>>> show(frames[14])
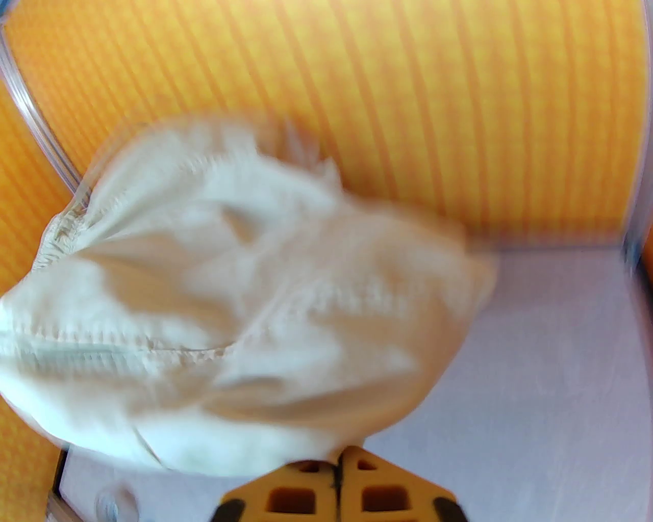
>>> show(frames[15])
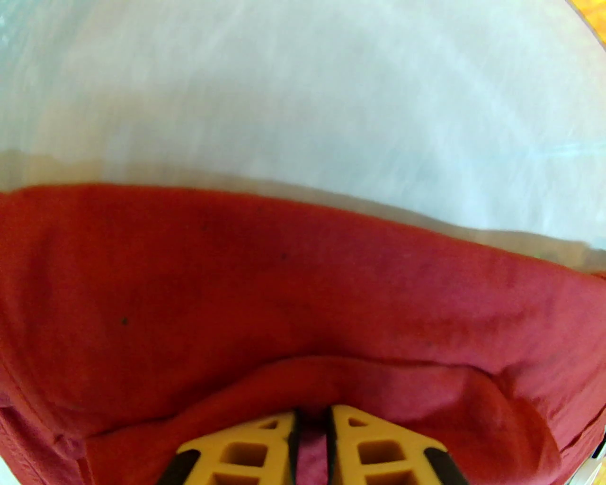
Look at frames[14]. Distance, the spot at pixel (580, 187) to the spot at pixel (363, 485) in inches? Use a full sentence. A string stretched from the spot at pixel (580, 187) to the spot at pixel (363, 485) would measure 22.3 in.
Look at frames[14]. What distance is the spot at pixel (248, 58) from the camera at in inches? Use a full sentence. The spot at pixel (248, 58) lies at roughly 15.8 in from the camera.
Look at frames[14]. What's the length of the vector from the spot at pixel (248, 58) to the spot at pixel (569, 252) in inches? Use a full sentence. The actual distance between the spot at pixel (248, 58) and the spot at pixel (569, 252) is close to 23.2 in.
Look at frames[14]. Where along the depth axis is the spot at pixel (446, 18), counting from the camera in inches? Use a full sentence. As far as I can tell, the spot at pixel (446, 18) is 11.8 in from the camera.
